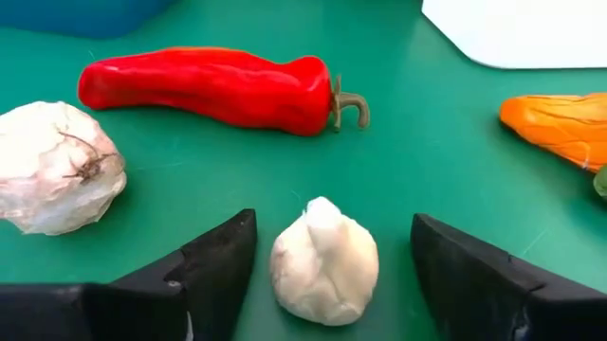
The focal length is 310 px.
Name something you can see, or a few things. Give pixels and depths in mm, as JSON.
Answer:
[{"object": "small white garlic bulb", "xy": [323, 262], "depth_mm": 78}, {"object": "red pepper", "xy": [218, 87], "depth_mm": 132}, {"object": "larger garlic bulb", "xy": [52, 168], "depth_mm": 89}]

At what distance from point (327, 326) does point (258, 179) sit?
62 mm

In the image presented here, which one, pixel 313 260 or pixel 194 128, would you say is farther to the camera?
pixel 194 128

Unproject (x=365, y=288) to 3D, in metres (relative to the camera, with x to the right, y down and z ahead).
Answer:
(0.016, 0.031, 0.083)

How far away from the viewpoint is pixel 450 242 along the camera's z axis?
8.2cm

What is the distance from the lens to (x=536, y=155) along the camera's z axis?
0.147 metres

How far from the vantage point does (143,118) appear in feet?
0.495

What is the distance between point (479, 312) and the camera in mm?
71

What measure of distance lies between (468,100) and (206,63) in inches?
5.69

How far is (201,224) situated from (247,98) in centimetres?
5.6

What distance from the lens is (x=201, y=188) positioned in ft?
0.403

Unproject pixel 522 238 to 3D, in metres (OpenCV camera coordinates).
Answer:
(0.081, 0.024, 0.114)

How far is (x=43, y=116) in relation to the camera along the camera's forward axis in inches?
3.77

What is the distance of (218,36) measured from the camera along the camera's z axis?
22.0 centimetres

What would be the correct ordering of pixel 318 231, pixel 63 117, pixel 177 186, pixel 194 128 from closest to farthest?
pixel 318 231, pixel 63 117, pixel 177 186, pixel 194 128

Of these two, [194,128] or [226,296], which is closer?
[226,296]

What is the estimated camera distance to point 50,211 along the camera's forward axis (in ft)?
0.296

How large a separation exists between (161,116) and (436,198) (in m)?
0.135
